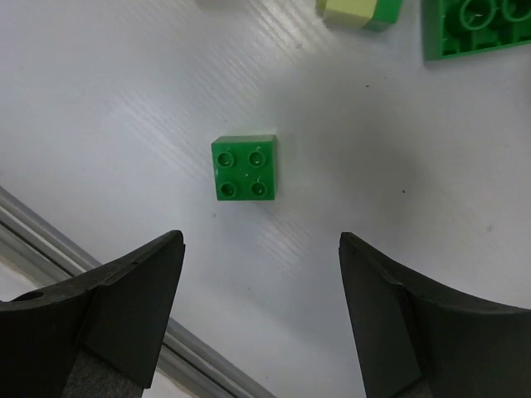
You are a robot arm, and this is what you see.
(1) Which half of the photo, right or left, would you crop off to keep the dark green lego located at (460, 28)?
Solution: left
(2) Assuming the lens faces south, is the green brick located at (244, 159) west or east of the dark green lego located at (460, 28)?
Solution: east
